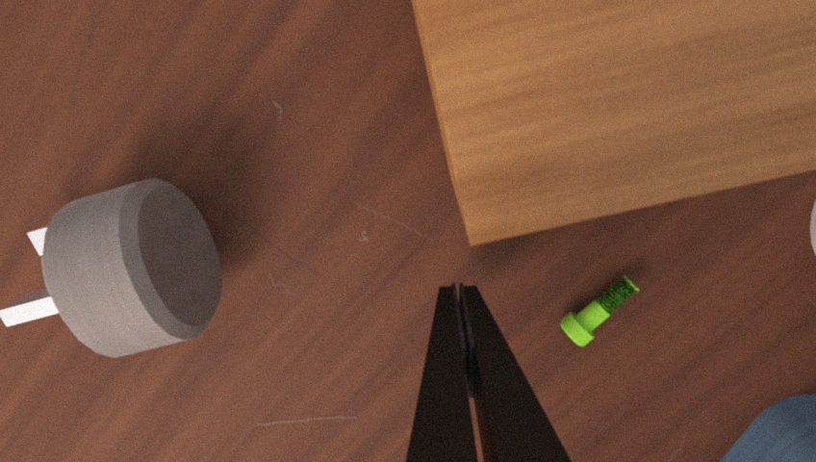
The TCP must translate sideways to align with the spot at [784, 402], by 4 in to the right.
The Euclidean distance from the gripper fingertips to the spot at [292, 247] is 2 in.
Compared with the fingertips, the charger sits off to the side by 3 in to the left.
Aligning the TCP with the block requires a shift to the right.
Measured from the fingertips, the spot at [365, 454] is 3 in away.
